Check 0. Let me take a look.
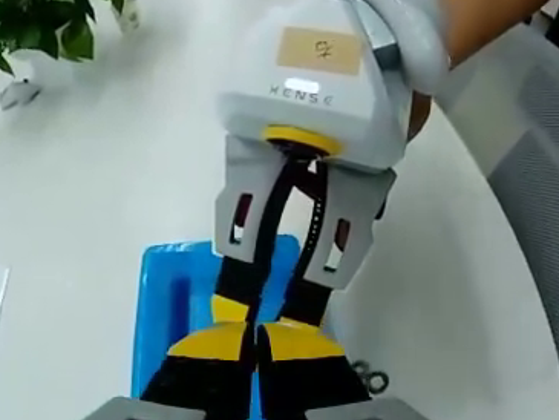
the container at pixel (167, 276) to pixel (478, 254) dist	28.9 centimetres
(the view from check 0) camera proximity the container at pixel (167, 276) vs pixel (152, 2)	The container at pixel (167, 276)
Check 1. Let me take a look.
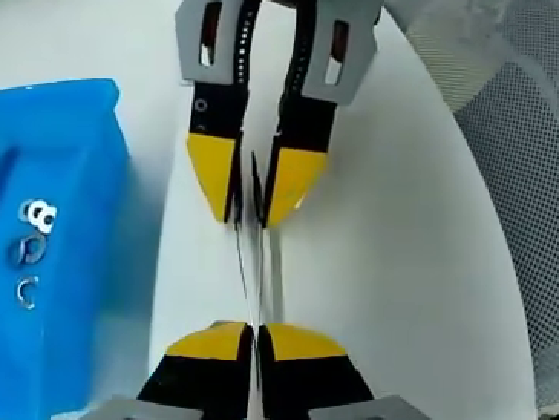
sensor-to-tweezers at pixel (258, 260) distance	15.9 centimetres
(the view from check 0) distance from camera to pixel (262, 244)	16.6 centimetres
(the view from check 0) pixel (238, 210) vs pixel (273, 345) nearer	Pixel (273, 345)
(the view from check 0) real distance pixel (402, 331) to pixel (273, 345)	18.9 centimetres
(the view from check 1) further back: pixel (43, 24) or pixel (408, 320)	Pixel (43, 24)
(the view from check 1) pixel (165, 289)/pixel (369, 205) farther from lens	Pixel (369, 205)
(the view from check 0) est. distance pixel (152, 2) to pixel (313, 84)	95.8 centimetres
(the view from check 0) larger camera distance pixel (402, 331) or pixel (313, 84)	Pixel (402, 331)
